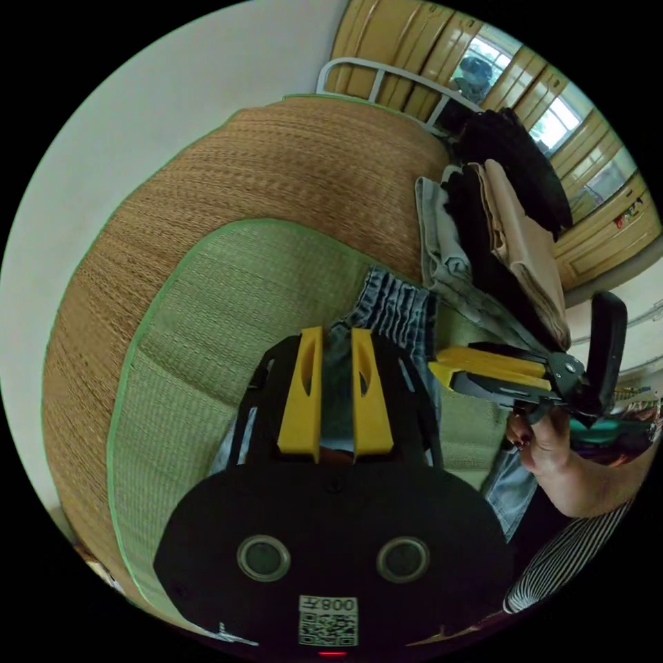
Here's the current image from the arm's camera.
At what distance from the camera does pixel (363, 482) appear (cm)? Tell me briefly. Somewhere near 4.7 cm.
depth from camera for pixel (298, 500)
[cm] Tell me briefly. Close to 4.3 cm.
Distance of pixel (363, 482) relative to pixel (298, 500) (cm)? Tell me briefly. It's about 2.0 cm.
